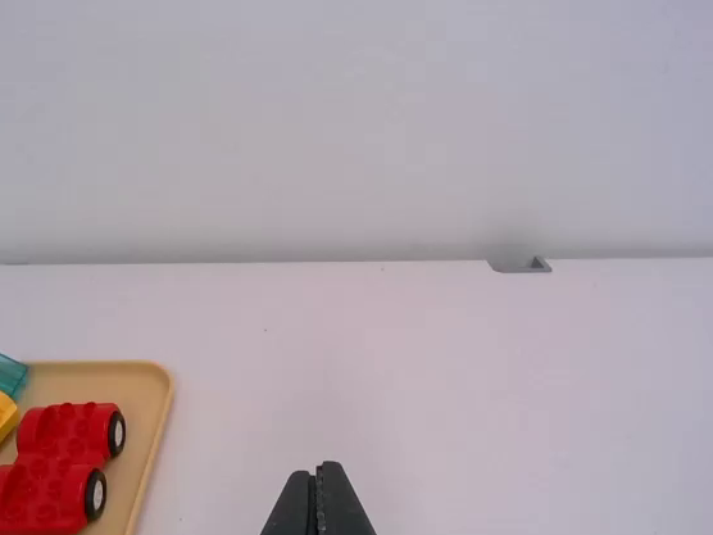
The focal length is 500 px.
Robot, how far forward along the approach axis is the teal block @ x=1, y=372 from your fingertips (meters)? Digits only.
0.244

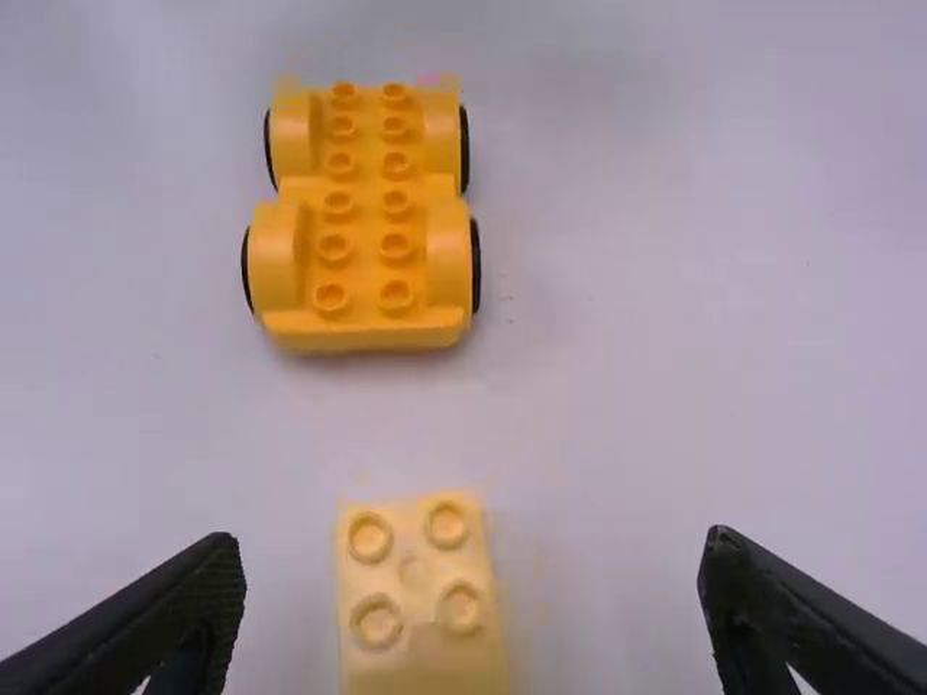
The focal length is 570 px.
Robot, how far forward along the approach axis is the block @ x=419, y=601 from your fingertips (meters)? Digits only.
0.009

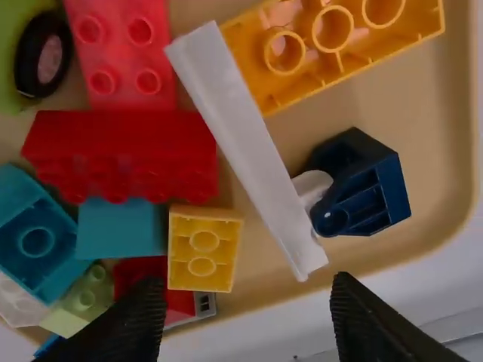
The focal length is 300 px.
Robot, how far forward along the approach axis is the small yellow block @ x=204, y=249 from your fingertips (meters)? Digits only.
0.034

